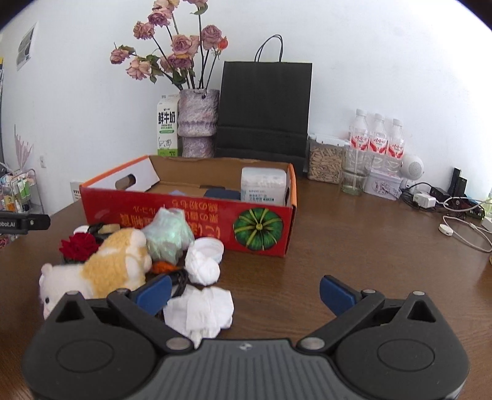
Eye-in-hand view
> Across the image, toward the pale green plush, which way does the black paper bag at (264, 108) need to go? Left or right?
left
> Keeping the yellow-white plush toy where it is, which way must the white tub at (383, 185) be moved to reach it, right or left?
left
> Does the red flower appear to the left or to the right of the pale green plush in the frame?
left
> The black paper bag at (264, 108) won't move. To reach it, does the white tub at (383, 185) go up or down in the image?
up
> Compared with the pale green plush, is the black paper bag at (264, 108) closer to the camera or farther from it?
farther
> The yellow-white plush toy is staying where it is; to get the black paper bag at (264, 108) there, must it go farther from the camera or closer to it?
closer
